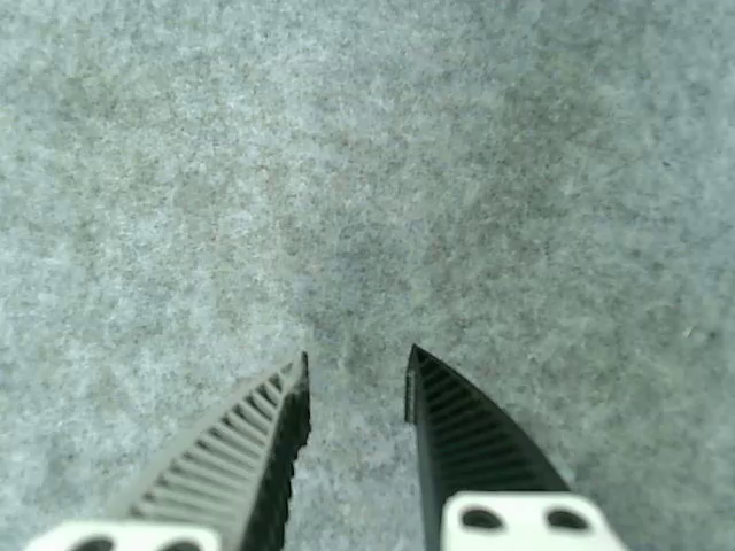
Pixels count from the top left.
**Can you tell how far the point at (681, 235) is from the camera? Answer in a sentence.**
I'd say 140mm.

**If I'm looking through this camera, how far away is the grey counter at (346, 138)? Tell me briefly.**
139mm from the camera.

**Find the depth of the point at (725, 307). Answer in a sentence.**
It's about 140mm away.

**What's the camera depth reading for the point at (645, 88)? Tell me briefly.**
Close to 139mm.

**Straight-line distance, the point at (64, 350) to the grey counter at (346, 138)? Answer in a sentence.**
I'd say 95mm.

**How far back from the lens is the point at (89, 258)? Tell me briefly.**
Depth: 140mm.

**Is the point at (64, 350) at a shallower depth than the point at (215, 522)?**
No

**Calculate the distance from the point at (725, 307) to the point at (645, 88). Tell me briefly.**
approx 62mm

